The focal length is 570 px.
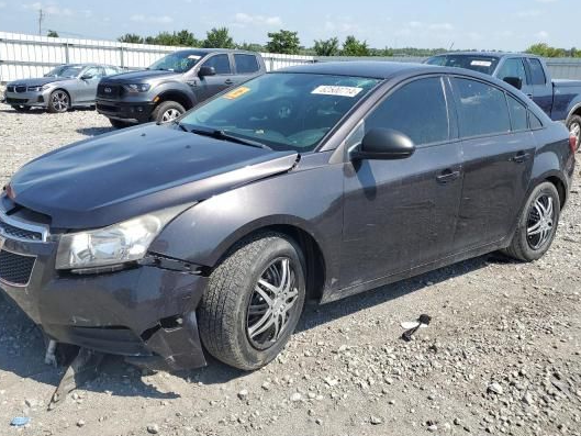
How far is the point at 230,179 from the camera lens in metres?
2.98

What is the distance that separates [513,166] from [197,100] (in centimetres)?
830

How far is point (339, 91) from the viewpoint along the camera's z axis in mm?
3833

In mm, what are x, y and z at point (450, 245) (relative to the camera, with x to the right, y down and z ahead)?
(1178, 202, 4199)

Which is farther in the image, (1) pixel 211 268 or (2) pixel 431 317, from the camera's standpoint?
(2) pixel 431 317

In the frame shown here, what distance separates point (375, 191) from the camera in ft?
11.5

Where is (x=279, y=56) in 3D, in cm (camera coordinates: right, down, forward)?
(-55, -814, 2888)

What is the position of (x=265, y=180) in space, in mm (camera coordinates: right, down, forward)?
(-136, -201, 3084)

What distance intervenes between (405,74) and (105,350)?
2.64 meters

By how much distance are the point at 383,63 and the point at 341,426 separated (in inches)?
108

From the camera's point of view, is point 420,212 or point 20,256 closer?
point 20,256

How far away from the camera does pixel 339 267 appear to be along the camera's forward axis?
3448mm

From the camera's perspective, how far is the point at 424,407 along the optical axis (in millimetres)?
2997

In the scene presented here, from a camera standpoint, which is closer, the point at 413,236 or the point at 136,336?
the point at 136,336

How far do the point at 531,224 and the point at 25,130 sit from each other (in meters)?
10.7

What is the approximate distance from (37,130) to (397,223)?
1071cm

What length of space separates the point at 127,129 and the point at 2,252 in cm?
155

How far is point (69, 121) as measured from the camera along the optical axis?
14008mm

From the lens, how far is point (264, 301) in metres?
3.13

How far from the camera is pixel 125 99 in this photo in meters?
11.0

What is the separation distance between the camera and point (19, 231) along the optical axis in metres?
2.87
